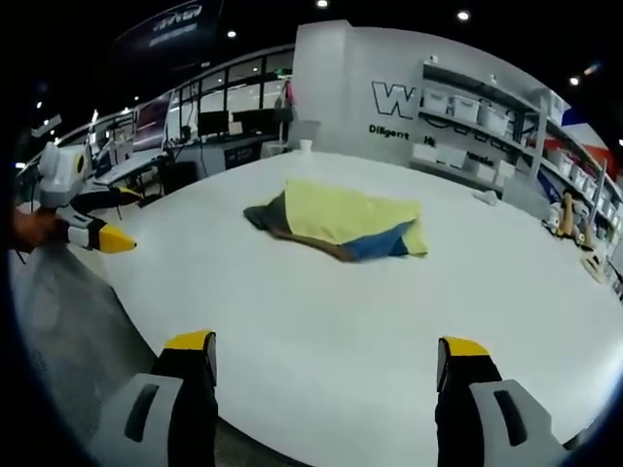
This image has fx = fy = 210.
- how far away is the spot at (x=392, y=89) from the camera in this shot
Give it in centimetres. No need to be exact.
- 199 cm
- how far away is the spot at (x=208, y=378) from the camera in this shot
Give it in centimetres. No need to be exact.
- 6 cm
- how far away is the spot at (x=213, y=214) from the camera in this shot
Give it in centimetres. No need to be exact.
- 41 cm
- how far away is the spot at (x=216, y=230) from the camera in this shot
Give it in centimetres. No need to be exact.
- 35 cm
- how far away is the spot at (x=167, y=252) from the camera in this shot
Give it in centimetres. No need to be exact.
- 28 cm
